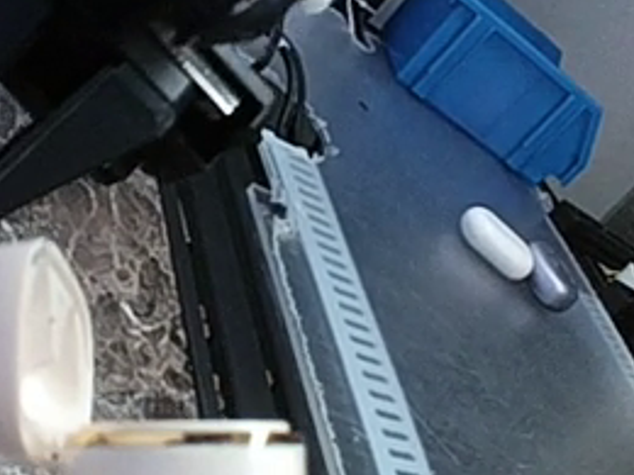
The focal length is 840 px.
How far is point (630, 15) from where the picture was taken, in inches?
Around 48.4 inches.

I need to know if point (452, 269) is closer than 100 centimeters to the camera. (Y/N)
Y

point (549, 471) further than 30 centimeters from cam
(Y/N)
Y

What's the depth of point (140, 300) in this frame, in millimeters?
321 millimeters.

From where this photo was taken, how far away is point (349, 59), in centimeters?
Looks like 74.1 centimeters.

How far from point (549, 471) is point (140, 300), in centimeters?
Roughly 26.6 centimeters.

